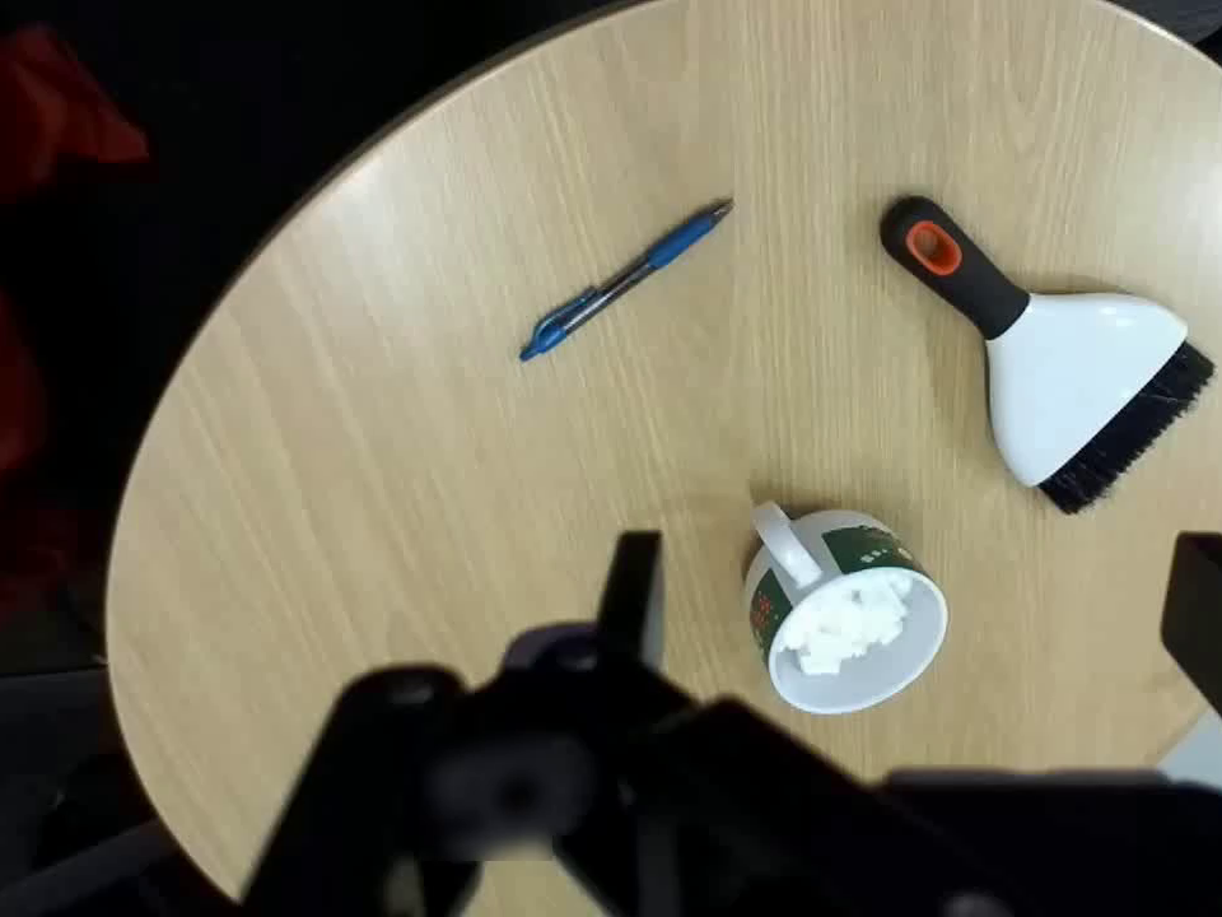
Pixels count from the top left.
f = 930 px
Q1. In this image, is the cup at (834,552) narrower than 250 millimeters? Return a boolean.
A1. true

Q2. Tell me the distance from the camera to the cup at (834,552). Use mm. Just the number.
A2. 569

